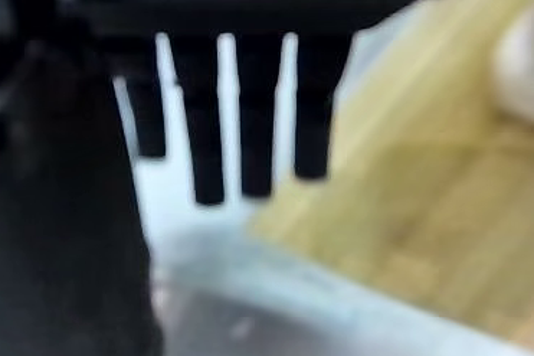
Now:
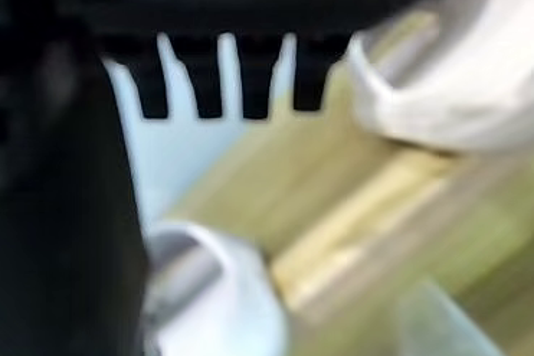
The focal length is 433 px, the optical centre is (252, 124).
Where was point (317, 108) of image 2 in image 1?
moved
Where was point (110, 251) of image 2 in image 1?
on the gripper
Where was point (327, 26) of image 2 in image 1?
on the gripper
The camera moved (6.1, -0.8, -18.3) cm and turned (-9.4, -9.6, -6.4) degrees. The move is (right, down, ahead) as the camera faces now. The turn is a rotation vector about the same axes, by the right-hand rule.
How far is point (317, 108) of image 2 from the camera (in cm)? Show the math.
In image 1: it moved, so can't triangulate
Depth by eye ≈ 13.9 cm
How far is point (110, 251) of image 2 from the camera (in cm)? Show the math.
In image 1: it moves with the camera, so can't triangulate
Depth by eye ≈ 6.3 cm
